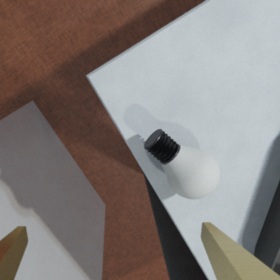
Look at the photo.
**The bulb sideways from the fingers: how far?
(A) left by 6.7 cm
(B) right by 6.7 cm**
(B)

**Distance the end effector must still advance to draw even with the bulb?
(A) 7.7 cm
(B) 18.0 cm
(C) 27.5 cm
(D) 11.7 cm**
(D)

